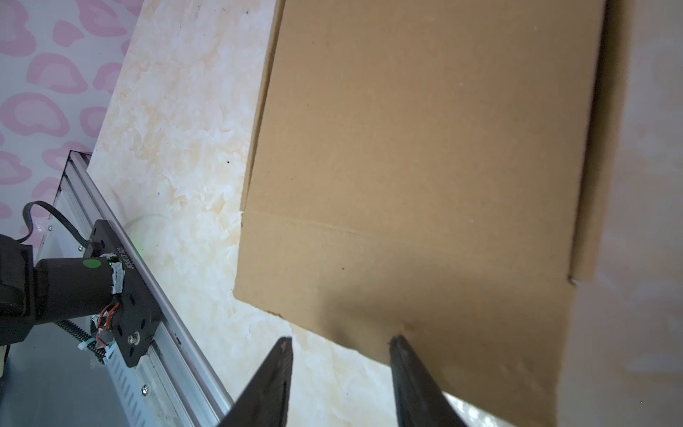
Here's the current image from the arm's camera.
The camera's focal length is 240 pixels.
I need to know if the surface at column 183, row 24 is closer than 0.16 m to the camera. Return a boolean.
False

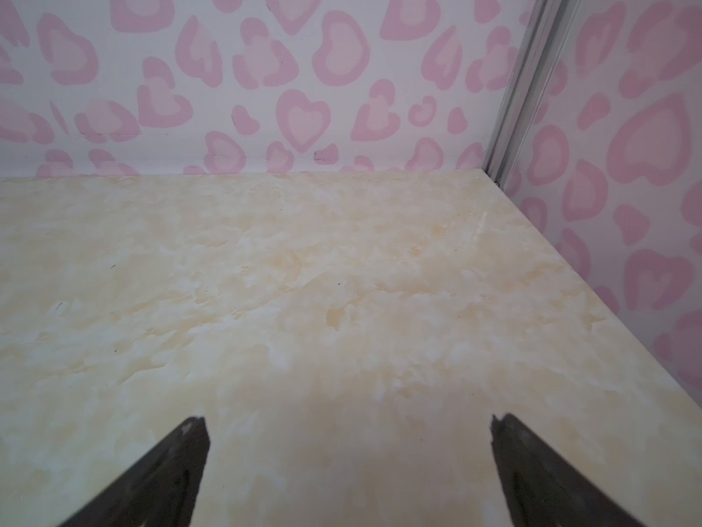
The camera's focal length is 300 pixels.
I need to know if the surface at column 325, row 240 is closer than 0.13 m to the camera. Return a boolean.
False

